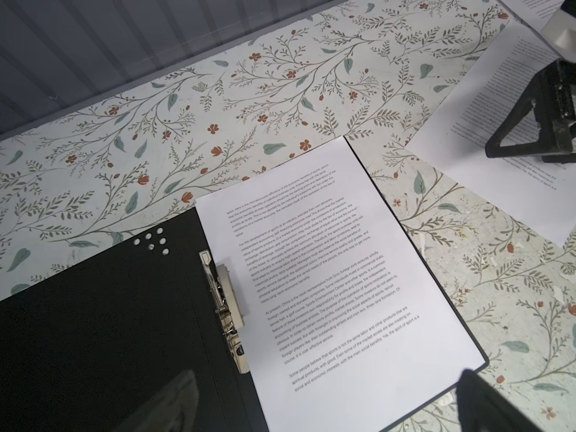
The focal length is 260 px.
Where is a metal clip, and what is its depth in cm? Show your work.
Pixel: (227, 308)
Edges: (211, 254), (246, 372)
Span in the image = √((246 - 211)² + (372 - 254)²) = 123 px
True span ≈ 13.0 cm
Depth = focal length × true span / span in the image = 260 × 13.0 / 123 = 27.5 cm
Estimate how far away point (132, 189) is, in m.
0.362
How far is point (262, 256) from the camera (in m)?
0.310
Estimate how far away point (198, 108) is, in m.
0.407
